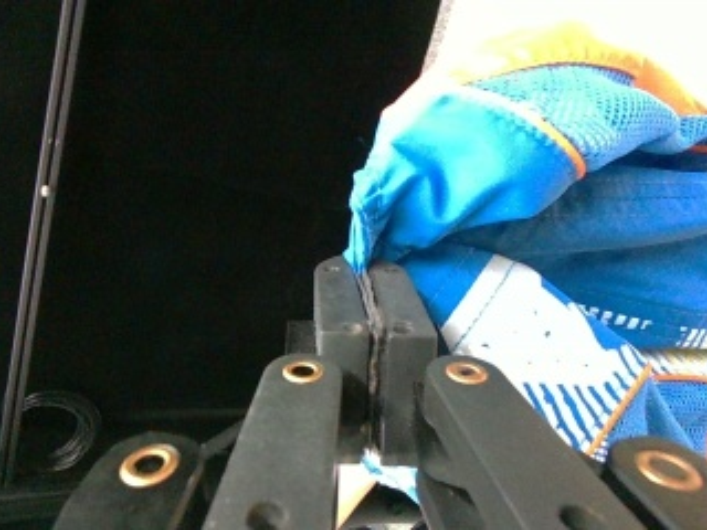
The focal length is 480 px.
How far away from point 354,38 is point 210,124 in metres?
0.418

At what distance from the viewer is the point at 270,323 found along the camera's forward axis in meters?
1.393

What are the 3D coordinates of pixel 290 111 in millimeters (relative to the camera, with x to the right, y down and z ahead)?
(-159, -383, 1187)

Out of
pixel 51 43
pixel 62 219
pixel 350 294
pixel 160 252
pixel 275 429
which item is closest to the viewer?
pixel 275 429

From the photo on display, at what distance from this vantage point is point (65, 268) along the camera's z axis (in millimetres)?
1062

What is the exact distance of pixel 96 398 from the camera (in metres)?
1.219

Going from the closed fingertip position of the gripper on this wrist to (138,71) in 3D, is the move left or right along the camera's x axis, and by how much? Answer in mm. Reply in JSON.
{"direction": "left", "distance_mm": 463}

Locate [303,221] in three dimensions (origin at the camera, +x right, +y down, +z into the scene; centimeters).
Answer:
(-14.0, -11.9, 131.9)

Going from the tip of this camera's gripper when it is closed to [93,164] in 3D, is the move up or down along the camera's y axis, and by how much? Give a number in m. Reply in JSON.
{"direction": "up", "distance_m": 0.231}

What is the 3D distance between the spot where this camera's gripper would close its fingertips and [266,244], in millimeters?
1204

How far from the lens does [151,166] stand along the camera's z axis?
1.077 metres

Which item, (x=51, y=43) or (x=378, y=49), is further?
(x=378, y=49)

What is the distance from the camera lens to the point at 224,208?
119.8 centimetres

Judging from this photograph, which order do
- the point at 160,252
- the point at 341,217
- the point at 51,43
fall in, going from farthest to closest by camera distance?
the point at 341,217 > the point at 160,252 > the point at 51,43

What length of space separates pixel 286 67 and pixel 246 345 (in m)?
0.765

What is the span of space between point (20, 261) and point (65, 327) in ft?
0.650

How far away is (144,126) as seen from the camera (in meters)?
1.039

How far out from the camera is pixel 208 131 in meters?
1.110

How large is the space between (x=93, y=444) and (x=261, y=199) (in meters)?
0.809

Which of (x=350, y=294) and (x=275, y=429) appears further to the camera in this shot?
(x=350, y=294)

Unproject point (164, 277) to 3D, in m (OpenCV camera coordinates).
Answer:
(-0.484, 0.031, 1.191)

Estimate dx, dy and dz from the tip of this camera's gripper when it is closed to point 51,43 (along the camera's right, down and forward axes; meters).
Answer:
(-0.597, -0.449, 0.785)

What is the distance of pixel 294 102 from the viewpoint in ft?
3.876

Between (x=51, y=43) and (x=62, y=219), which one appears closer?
(x=51, y=43)

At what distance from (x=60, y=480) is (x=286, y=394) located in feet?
4.652

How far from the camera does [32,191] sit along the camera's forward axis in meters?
0.964

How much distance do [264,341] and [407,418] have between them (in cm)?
136.4
